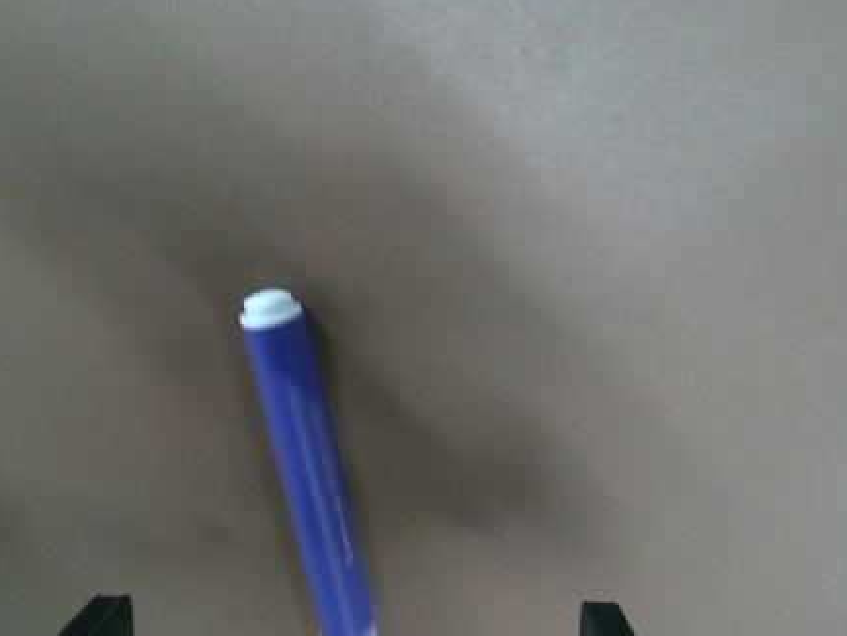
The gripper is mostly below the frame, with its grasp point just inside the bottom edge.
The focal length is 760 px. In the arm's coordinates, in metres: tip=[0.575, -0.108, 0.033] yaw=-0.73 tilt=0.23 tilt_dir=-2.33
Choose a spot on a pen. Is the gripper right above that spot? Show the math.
Pen: at (313, 502)
Spot straight below the gripper: (368, 514)
Error right in the picture ≈ -0.014 m
Error up in the picture ≈ 0.007 m
Picture right, in the arm's axes = (cos(yaw), sin(yaw)) = (cos(-0.73), sin(-0.73)) = (0.745, -0.667)
Picture up, in the arm's axes = (-sin(yaw), cos(yaw)) = (0.667, 0.745)
Move = error right × picture right + error up × picture up = -0.014 × (0.745, -0.667) + 0.007 × (0.667, 0.745) = (-0.006, 0.015) m
New position = tip + move = (0.575, -0.108) + (-0.006, 0.015) = (0.569, -0.093) m
Length of the move = √((-0.006)² + 0.015²) = 0.016 m
Lined up (within 0.02 m)? 0.016 < 0.02, so yes
